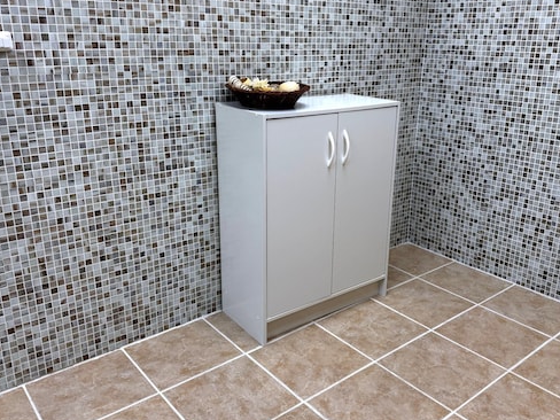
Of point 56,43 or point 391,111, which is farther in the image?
point 391,111

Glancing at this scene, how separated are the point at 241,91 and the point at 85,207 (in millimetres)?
725

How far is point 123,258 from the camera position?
215 cm

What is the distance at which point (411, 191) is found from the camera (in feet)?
10.4

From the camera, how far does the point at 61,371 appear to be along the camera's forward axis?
2.10 m

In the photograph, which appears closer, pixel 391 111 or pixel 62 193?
pixel 62 193

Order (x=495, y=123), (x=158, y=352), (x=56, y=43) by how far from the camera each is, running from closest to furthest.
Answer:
(x=56, y=43), (x=158, y=352), (x=495, y=123)

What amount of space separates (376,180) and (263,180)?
640 mm

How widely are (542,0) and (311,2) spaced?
42.1 inches

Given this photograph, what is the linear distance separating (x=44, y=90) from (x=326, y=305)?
1.45 meters

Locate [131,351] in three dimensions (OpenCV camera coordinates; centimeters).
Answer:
(-60, 58, 222)

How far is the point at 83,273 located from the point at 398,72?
1.90m

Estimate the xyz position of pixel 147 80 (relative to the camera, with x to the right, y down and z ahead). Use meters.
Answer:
(-0.50, -0.49, 2.03)

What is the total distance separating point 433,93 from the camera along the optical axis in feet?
9.70

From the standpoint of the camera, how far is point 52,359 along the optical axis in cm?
208

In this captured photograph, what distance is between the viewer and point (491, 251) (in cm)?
284

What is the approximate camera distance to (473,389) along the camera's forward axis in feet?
6.42

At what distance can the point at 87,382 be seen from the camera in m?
2.03

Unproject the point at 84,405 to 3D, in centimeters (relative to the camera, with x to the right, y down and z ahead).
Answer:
(-68, 68, 191)

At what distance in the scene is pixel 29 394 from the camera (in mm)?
1977

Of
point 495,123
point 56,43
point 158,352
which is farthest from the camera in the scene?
point 495,123

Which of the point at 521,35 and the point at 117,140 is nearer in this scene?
the point at 117,140

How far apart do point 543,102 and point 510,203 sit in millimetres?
536
